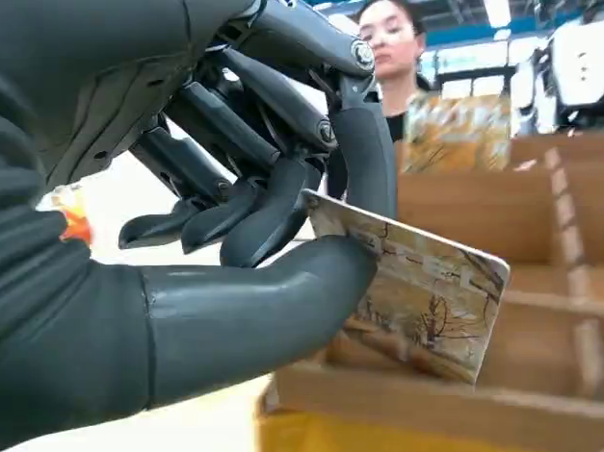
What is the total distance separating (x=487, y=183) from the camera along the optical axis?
22.3cm

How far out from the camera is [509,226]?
225 mm

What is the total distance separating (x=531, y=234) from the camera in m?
0.22

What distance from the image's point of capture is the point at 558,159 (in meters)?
0.22

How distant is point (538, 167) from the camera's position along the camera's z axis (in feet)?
0.70

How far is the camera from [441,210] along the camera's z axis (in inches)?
9.31

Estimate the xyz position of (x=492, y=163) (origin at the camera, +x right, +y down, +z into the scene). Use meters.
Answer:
(0.107, -0.036, 0.225)

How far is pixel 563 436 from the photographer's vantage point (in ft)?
0.39

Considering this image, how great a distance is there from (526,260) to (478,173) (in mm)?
57

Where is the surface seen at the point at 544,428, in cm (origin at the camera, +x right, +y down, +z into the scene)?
(7.4, 6.2, 12.0)

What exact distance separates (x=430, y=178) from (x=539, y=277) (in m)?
0.08

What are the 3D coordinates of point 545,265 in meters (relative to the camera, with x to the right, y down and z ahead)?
(0.135, 0.022, 0.219)

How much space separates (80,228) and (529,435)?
69.3 centimetres

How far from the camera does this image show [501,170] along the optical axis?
0.22 m

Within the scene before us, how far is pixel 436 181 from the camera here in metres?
0.23
